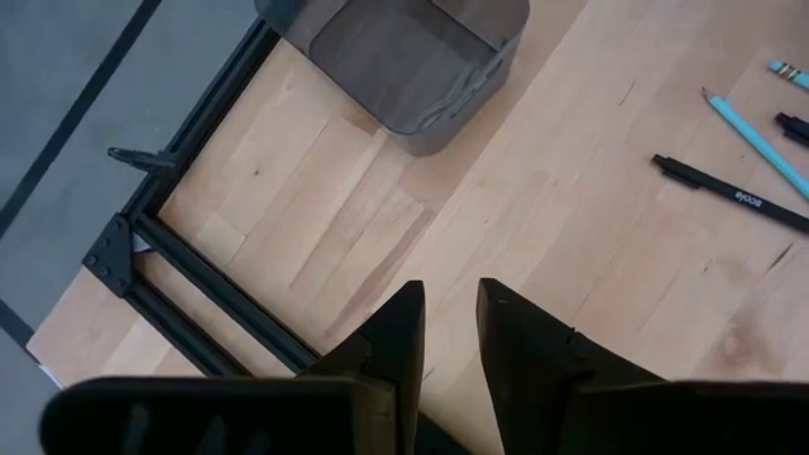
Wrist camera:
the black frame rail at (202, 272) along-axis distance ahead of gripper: 24.5 cm
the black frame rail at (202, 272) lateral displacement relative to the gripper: left: 20.1 cm
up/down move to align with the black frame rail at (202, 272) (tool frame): down: 10.9 cm
